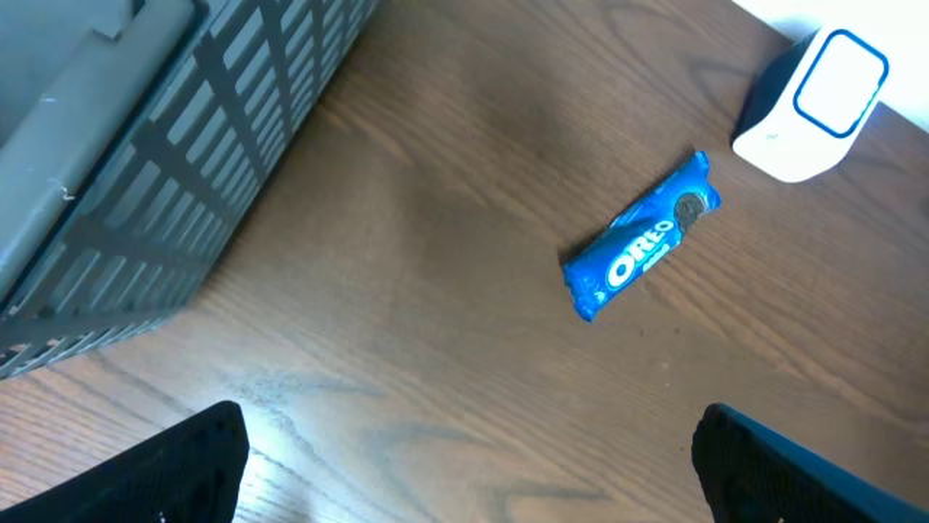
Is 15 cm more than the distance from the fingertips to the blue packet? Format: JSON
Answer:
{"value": false}
